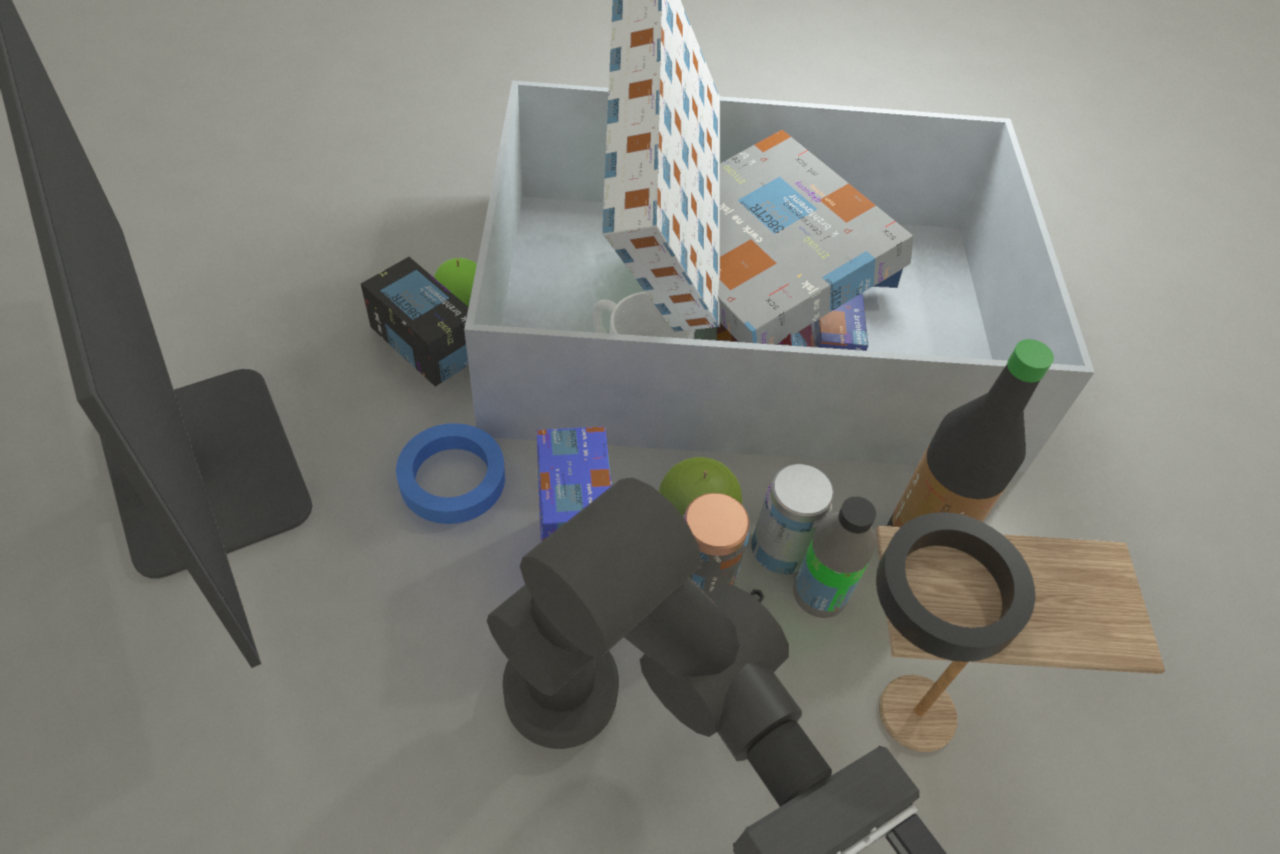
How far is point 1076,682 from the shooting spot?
0.904 metres

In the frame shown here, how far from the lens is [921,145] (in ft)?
3.868

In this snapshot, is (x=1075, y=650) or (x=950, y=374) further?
(x=950, y=374)

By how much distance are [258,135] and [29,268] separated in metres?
0.340

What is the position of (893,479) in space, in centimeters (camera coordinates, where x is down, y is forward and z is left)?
(5.7, 103.1, -27.3)

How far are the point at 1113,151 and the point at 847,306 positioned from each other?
0.586 meters

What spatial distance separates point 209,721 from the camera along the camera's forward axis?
82.9 cm

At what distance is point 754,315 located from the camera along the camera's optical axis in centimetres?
97.9

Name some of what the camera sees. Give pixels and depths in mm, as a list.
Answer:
- jar (791, 517): 870 mm
- box (418, 319): 1027 mm

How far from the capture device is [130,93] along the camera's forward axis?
1342 mm

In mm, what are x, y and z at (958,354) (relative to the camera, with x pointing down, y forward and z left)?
(-87, 1144, -381)

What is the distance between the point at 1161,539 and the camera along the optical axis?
1008mm

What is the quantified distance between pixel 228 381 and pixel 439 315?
241 mm

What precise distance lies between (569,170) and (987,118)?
51.6cm

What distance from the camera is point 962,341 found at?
3.796 ft

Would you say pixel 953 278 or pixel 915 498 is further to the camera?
pixel 953 278

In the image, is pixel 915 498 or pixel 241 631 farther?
pixel 915 498

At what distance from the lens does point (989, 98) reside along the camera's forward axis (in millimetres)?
1475
